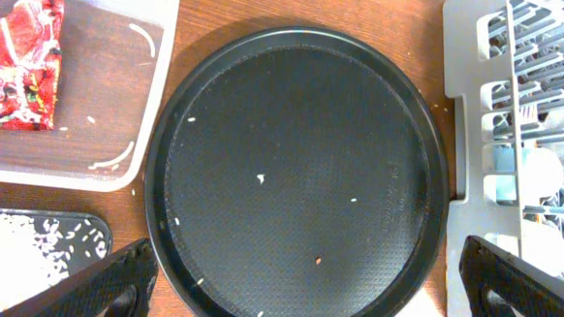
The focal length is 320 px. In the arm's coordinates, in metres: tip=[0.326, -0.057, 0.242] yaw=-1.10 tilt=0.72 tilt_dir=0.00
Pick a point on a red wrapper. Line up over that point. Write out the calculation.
Red wrapper: pixel (31, 56)
Spot straight below the gripper: (220, 213)
Gap right in the picture ≈ -0.170 m
Gap up in the picture ≈ 0.137 m
Picture right, in the arm's axes = (cos(yaw), sin(yaw)) = (cos(-1.10), sin(-1.10)) = (0.454, -0.891)
Picture up, in the arm's axes = (-sin(yaw), cos(yaw)) = (0.891, 0.454)
Move = gap right · picture right + gap up · picture up = -0.170 · (0.454, -0.891) + 0.137 · (0.891, 0.454) = (0.045, 0.214) m
New position = tip + move = (0.326, -0.057) + (0.045, 0.214) = (0.371, 0.157) m
Length of the move = √(0.045² + 0.214²) = 0.219 m
Already lined up (within 0.02 m)? 0.219 ≥ 0.02, so no
